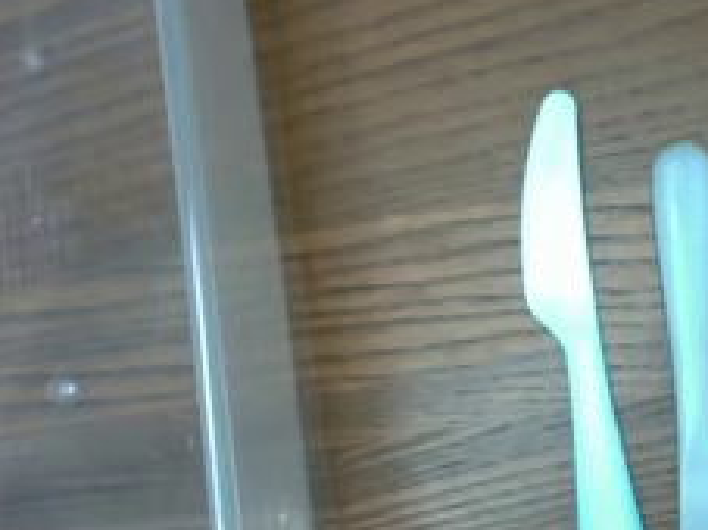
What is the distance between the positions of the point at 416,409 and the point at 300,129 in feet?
0.343

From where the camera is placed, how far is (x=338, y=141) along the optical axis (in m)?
0.353

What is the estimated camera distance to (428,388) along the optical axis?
32.9cm

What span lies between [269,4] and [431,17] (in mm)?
58

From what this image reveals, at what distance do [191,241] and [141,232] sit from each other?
118 millimetres

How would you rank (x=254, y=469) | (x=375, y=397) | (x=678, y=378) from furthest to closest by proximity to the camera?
(x=375, y=397), (x=678, y=378), (x=254, y=469)

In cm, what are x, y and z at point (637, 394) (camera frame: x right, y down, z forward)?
(9.0, 4.1, 31.0)

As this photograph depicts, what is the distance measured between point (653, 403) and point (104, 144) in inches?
8.27

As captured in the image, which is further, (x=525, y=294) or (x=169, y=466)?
(x=169, y=466)

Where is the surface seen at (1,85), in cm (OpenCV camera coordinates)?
(-12.3, -6.3, 39.2)

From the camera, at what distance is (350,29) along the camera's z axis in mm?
359

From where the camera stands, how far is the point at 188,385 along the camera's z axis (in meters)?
0.353

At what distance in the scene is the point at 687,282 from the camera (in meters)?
0.310

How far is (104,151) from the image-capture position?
0.377 meters

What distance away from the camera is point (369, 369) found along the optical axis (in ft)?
1.102

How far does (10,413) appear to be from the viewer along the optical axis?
369mm

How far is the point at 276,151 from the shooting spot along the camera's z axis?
0.359 m

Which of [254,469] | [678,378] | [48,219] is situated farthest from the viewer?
[48,219]

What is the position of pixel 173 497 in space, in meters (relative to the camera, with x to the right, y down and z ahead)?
(-0.058, 0.077, 0.347)

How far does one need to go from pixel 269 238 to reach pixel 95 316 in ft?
0.228

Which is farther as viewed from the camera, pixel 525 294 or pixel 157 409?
pixel 157 409

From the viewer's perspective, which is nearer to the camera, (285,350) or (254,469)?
(254,469)

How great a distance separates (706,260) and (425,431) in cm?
10.6
